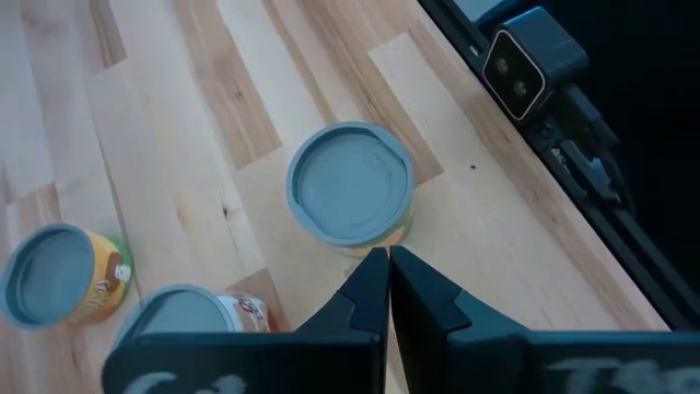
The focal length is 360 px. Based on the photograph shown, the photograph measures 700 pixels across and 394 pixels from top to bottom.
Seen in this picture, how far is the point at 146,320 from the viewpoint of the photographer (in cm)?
17.8

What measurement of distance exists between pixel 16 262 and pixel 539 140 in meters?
0.340

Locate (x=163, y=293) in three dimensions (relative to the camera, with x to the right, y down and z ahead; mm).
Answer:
(-95, 47, 177)

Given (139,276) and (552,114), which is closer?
(552,114)

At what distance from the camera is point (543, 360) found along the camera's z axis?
0.117 ft

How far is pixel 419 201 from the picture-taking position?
0.739 ft

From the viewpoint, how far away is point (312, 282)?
0.731 feet

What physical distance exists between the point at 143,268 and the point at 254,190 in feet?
0.308

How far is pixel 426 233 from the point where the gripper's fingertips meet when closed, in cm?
11.5

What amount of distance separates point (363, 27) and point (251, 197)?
0.154 m

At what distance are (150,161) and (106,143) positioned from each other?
46mm

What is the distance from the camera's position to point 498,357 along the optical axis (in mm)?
41

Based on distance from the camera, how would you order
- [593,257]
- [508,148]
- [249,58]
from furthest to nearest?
1. [249,58]
2. [508,148]
3. [593,257]

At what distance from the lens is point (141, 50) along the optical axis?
0.992 feet

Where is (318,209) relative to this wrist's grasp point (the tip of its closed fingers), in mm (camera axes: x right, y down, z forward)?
(-28, -14, 70)

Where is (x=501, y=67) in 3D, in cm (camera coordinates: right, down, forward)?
(8.6, -7.8, 20.5)

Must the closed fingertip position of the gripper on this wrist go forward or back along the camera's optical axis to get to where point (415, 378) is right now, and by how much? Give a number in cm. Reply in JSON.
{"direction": "back", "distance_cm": 3.2}

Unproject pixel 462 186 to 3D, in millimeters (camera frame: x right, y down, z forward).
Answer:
(68, -9, 223)

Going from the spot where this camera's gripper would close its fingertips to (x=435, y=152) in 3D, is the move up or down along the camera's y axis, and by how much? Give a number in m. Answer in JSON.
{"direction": "up", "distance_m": 0.050}

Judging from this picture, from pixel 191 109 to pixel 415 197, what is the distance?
186mm

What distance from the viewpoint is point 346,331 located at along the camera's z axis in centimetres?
5.8

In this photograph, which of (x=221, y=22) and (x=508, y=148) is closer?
(x=508, y=148)

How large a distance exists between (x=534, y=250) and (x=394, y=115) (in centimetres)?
12.3

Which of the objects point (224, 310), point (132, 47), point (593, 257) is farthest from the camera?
point (132, 47)

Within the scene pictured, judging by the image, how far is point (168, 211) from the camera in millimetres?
254

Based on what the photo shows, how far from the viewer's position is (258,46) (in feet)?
0.926

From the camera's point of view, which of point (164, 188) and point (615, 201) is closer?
point (615, 201)
